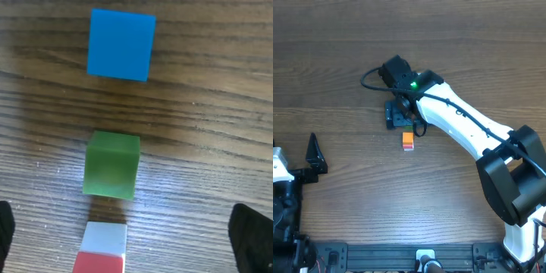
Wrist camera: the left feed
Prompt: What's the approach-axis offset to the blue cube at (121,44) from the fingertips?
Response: Estimated 3.4 centimeters.

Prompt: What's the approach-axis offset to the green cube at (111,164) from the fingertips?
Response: Estimated 2.7 centimeters.

